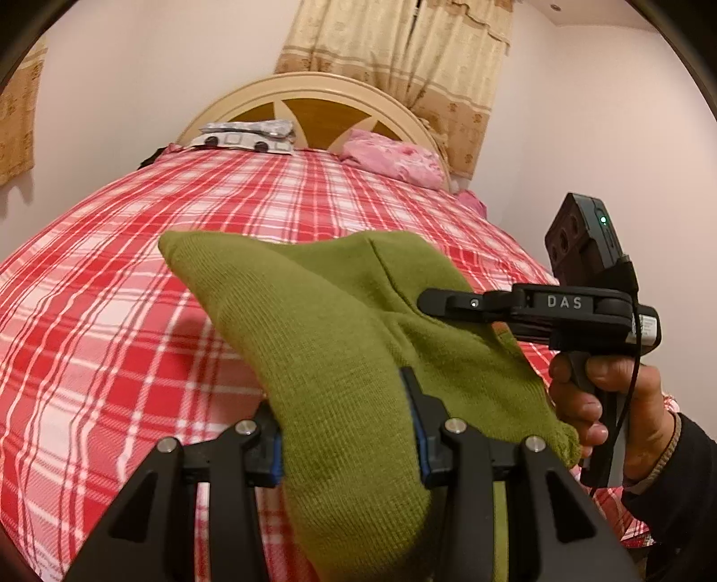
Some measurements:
<question>How far away from the viewer does the spot at (378, 408) sit? I need it in m.</question>
<answer>0.083 m</answer>
<question>Depth estimate for the spot at (184, 164), please. I need it in m.</question>
<answer>0.776 m</answer>
<question>Distance, the spot at (466, 92) to the spot at (295, 78)? I need it in m.</question>
<answer>1.158 m</answer>
<question>what is distance of the spot at (334, 358) to the camera
I need it in m.</question>
<answer>0.092 m</answer>
<question>How far does the camera sit from the spot at (295, 78)? I need it in m.</question>
<answer>1.202 m</answer>
<question>What depth would a depth sensor at the camera report for the spot at (278, 126)? I need it in m.</question>
<answer>1.214 m</answer>
<question>Is it the spot at (466, 92) or the spot at (463, 516) that's closer to the camera?</question>
<answer>The spot at (463, 516)</answer>
